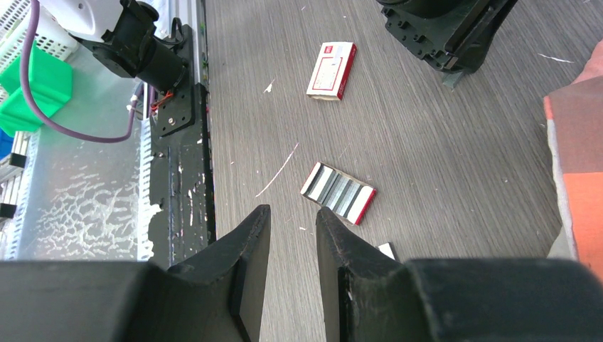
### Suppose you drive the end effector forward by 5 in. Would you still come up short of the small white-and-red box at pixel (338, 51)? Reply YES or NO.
YES

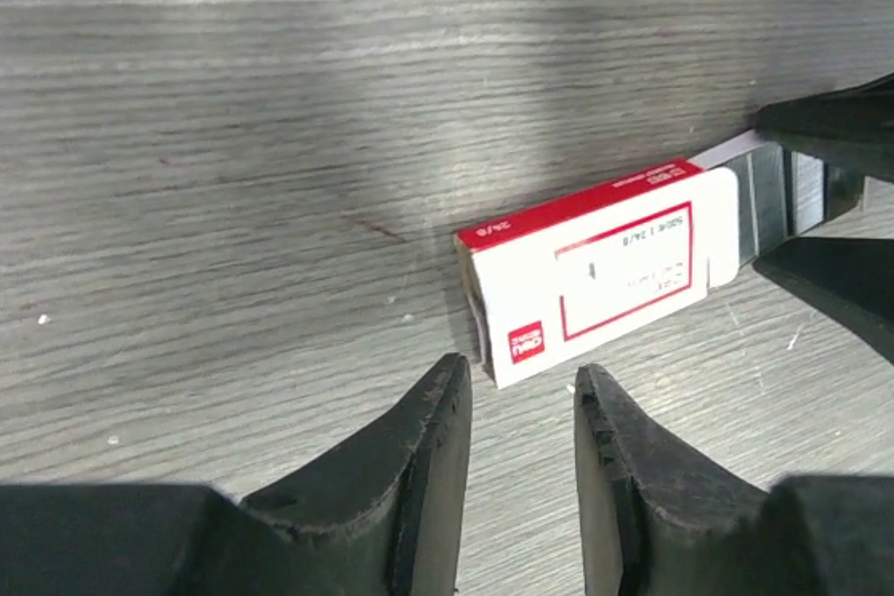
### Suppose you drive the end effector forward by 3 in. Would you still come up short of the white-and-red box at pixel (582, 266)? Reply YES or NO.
NO

